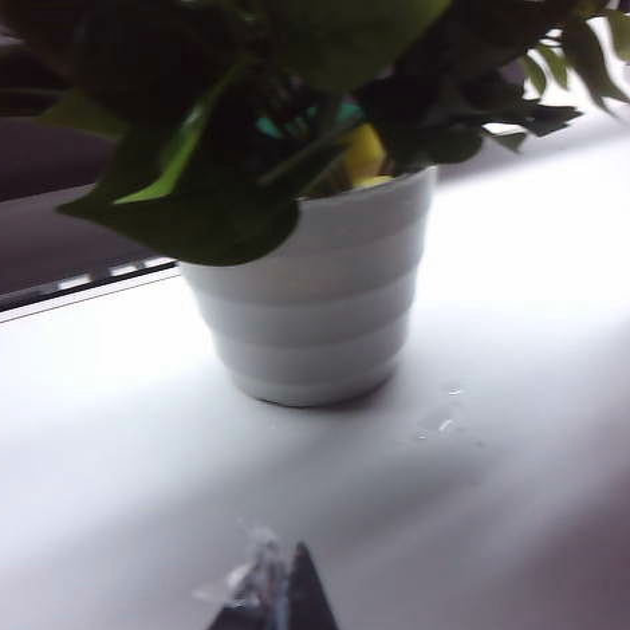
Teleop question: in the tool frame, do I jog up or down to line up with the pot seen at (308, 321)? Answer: It's down in the gripper's frame.
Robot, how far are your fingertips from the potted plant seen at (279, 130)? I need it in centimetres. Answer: About 16.8 centimetres.
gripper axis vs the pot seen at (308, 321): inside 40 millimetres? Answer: No
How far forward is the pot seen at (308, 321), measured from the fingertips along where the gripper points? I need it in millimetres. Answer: The pot seen at (308, 321): 202 millimetres.
